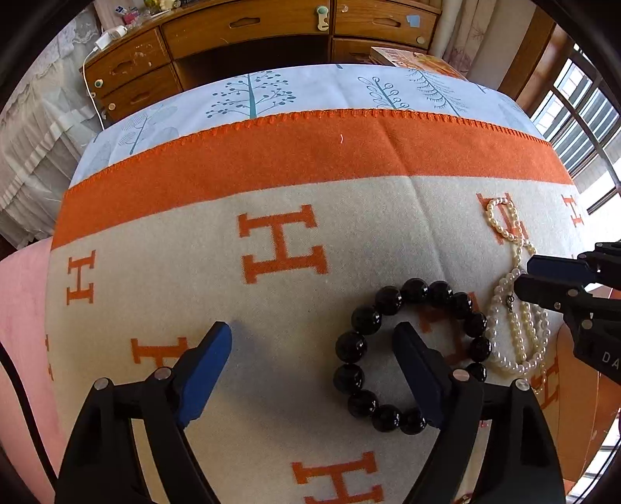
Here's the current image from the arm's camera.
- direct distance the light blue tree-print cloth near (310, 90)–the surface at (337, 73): 2 inches
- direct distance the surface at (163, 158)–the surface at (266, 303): 6 inches
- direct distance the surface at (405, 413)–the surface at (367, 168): 6 inches
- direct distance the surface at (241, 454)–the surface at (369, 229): 6 inches
